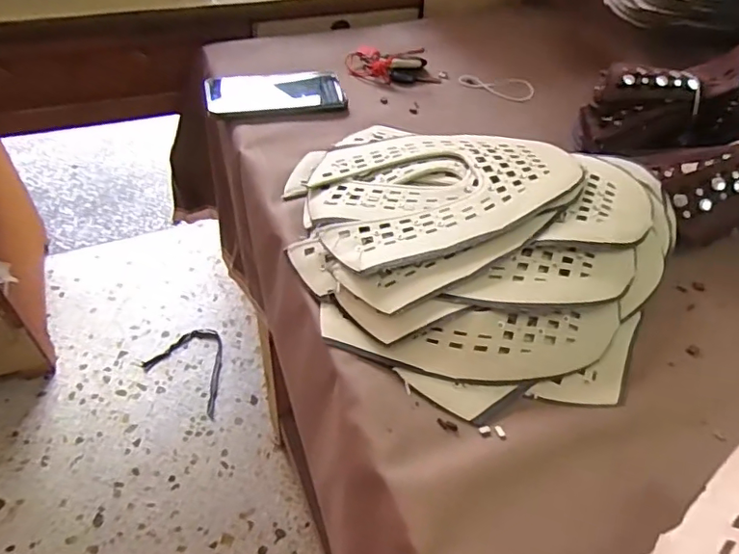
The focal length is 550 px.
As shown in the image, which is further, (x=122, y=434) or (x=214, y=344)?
(x=214, y=344)

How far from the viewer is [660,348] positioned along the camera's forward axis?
46.4cm

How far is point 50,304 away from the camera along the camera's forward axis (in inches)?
48.59

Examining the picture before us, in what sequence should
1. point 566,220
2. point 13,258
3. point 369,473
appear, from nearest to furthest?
point 369,473 < point 566,220 < point 13,258

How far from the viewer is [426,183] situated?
0.531 metres

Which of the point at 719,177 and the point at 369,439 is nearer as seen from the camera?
the point at 369,439

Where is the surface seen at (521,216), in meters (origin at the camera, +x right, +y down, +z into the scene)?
(0.132, -0.053, 0.472)

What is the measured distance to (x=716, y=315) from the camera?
501 mm

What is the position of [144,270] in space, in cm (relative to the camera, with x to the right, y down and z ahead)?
(-55.7, -1.7, 135.1)

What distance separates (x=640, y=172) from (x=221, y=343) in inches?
37.72

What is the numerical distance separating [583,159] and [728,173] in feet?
0.439

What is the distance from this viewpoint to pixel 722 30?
27.05 inches

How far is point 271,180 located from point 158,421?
2.436 feet

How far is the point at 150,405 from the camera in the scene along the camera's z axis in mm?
1129

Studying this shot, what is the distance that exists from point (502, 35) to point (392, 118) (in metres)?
0.352

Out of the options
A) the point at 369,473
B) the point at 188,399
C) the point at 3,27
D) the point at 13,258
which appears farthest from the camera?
the point at 188,399

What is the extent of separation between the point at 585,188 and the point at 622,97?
14.8 cm

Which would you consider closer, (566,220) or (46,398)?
(566,220)

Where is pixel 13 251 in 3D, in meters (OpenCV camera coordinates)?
(-0.667, -0.047, 1.024)

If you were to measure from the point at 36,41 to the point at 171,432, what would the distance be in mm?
727

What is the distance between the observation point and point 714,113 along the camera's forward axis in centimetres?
61.1

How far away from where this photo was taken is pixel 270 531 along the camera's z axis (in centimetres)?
99.6

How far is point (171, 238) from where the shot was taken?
141.0cm
